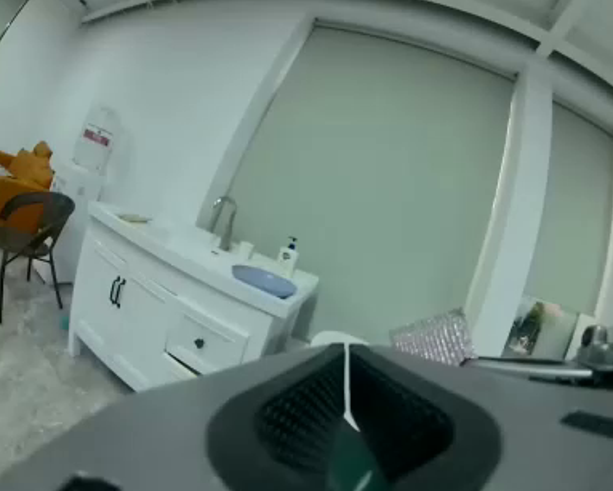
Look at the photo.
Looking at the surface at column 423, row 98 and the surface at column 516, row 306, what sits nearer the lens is the surface at column 516, row 306.
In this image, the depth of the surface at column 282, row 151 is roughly 1.45 m.
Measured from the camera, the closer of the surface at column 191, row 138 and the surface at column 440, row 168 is the surface at column 440, row 168.
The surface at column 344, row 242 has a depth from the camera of 1.32 m.
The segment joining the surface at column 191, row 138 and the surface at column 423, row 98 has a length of 1.53 m.
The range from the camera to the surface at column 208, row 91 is 1.43 m.
